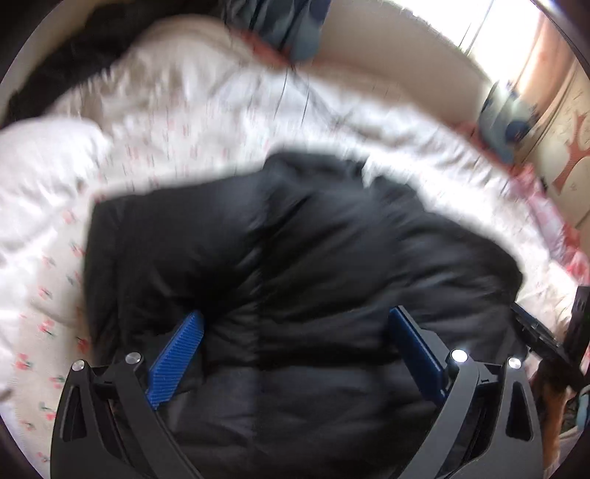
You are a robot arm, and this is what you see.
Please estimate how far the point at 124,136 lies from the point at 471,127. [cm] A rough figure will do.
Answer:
roughly 136 cm
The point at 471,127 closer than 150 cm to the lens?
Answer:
Yes.
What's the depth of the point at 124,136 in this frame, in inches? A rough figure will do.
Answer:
9 in, roughly.
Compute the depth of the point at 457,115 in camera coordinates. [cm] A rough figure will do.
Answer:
I'd say 75 cm.
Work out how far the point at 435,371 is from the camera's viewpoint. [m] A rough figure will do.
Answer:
Roughly 0.06 m from the viewpoint.
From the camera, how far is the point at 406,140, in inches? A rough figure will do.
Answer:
It's 18 in away.
